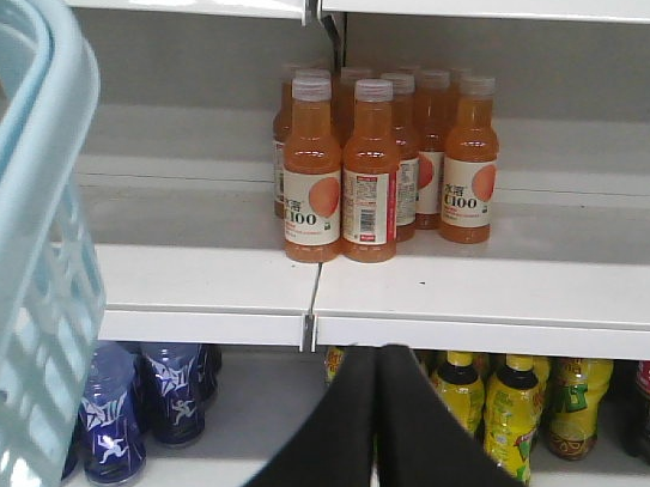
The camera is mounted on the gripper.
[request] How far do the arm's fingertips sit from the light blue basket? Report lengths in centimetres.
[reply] 15.6
